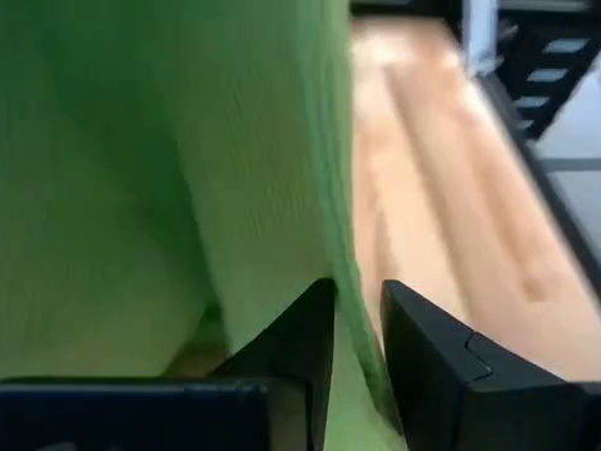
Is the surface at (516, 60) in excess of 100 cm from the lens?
Nope.
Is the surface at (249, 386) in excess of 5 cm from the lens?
Nope.
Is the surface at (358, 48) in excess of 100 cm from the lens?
Nope.
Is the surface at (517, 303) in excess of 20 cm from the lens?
Yep.
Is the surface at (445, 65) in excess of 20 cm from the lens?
Yep.
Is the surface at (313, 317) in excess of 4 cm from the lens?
Yep.
